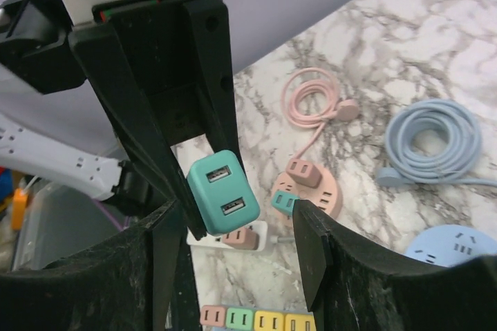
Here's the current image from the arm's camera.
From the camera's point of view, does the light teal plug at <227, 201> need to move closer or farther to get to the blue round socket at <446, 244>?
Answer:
Farther.
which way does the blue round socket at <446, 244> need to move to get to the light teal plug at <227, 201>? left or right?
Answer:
Left.
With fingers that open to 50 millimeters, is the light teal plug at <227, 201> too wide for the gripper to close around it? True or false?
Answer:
False.
